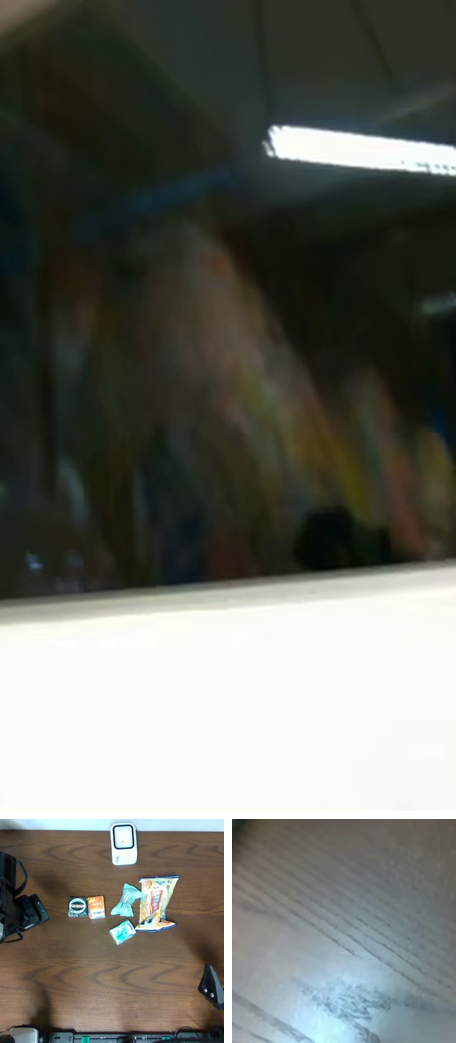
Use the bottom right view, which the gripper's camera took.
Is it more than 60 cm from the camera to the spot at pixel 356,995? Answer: no
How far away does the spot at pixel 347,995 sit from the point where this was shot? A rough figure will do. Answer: The camera is separated from the spot at pixel 347,995 by 34 cm.
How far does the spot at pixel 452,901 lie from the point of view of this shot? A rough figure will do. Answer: From the lens, the spot at pixel 452,901 is about 31 cm away.
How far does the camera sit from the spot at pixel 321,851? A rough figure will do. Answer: The spot at pixel 321,851 appears at a camera distance of 33 cm.
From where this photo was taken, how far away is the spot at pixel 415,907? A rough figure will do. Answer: The distance between the lens and the spot at pixel 415,907 is 32 cm.
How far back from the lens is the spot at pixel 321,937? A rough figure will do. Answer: The spot at pixel 321,937 has a depth from the camera of 34 cm.
